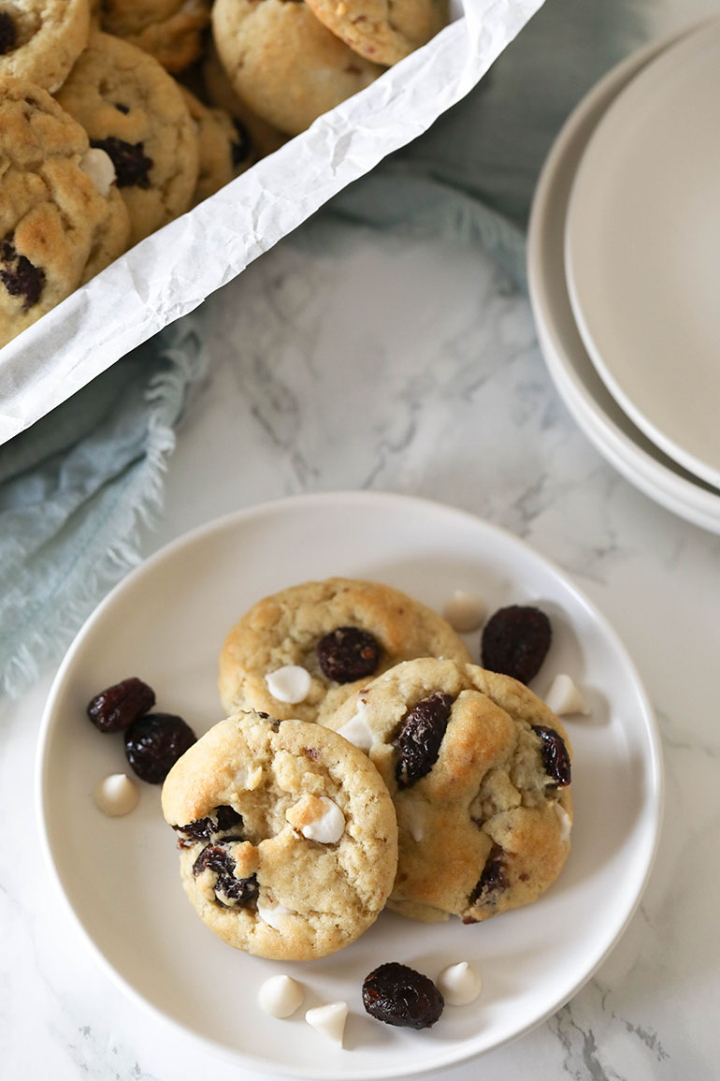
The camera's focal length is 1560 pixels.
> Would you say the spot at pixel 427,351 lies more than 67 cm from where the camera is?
no
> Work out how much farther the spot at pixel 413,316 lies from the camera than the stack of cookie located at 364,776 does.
Just about 11.4 cm.
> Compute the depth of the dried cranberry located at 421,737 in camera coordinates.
35.3 cm, roughly.
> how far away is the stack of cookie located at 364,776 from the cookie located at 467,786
roughly 2.6 cm
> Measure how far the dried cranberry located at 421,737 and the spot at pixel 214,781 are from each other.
roughly 4.8 cm
